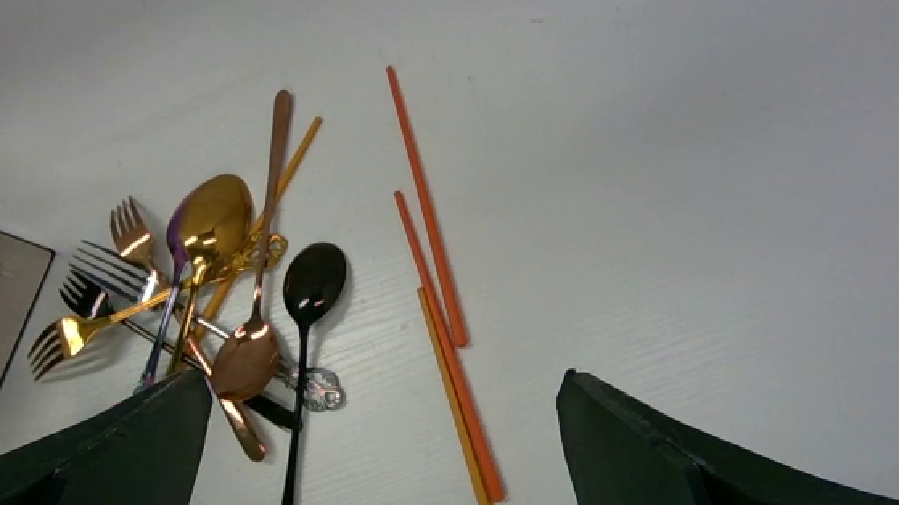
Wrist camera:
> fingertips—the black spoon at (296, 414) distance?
about 0.231 metres
